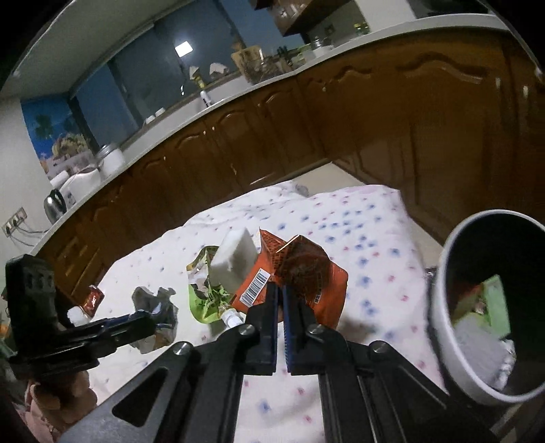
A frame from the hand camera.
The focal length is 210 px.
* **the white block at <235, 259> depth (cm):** 23.7
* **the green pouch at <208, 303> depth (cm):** 23.4
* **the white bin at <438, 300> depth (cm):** 12.4
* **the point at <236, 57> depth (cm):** 130.6
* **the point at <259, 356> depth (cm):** 6.9
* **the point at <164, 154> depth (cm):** 129.3
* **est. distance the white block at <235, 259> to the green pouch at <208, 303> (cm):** 6.5
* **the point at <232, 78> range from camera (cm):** 145.8
